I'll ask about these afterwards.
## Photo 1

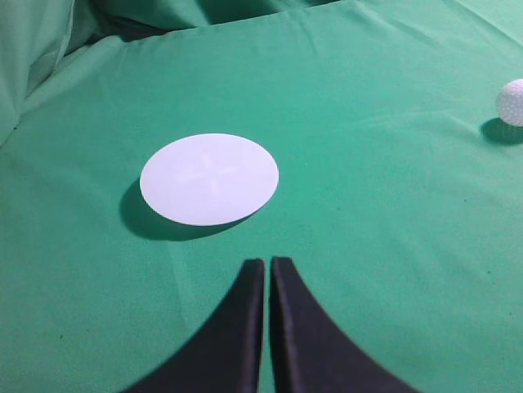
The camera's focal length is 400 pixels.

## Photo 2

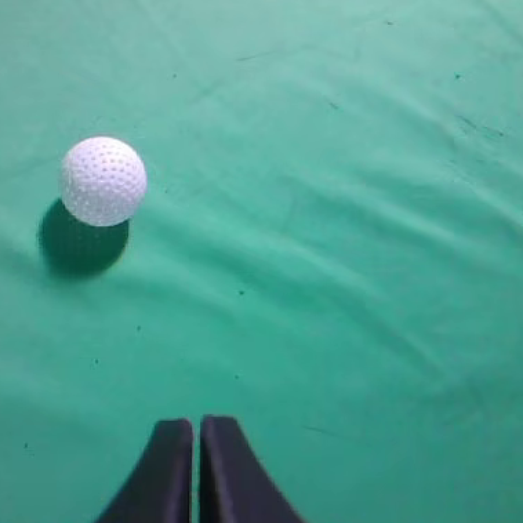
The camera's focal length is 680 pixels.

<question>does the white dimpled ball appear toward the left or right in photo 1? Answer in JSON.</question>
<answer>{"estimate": "right"}</answer>
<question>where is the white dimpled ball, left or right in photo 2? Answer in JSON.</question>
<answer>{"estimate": "left"}</answer>
